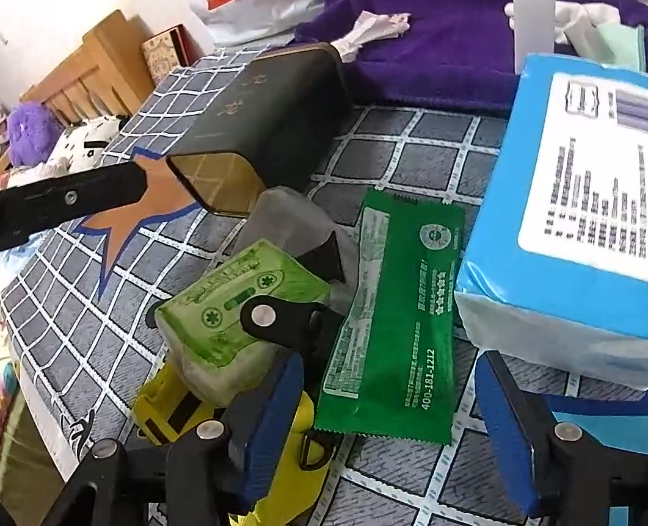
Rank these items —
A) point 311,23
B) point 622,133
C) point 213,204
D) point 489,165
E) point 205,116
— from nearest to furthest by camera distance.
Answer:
point 622,133, point 489,165, point 205,116, point 213,204, point 311,23

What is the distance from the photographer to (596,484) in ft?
0.159

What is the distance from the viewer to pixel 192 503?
0.054 m

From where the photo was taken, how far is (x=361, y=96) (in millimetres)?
267

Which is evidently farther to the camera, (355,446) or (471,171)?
(471,171)

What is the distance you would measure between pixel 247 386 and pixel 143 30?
101.2cm

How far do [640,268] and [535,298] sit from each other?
1.54 inches

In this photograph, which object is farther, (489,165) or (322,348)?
(489,165)

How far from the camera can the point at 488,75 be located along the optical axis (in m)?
0.197

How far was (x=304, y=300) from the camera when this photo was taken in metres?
0.169

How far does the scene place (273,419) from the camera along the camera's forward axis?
84mm

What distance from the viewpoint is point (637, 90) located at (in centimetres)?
12.0

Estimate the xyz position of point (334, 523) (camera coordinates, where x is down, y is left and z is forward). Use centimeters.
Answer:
(11.2, 0.0, 13.5)

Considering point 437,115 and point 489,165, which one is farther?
point 437,115

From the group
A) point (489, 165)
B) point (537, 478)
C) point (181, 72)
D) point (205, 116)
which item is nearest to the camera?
point (537, 478)

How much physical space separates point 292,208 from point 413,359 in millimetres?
107

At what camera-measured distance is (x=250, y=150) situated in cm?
19.5

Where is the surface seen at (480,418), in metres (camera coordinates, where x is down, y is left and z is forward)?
(0.064, -0.061, 0.134)

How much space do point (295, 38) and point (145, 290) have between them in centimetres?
27.0

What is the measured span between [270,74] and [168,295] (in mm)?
163

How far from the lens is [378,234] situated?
0.183m

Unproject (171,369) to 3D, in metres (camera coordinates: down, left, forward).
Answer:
(0.054, 0.081, 0.179)

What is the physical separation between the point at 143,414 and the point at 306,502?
9.9 cm
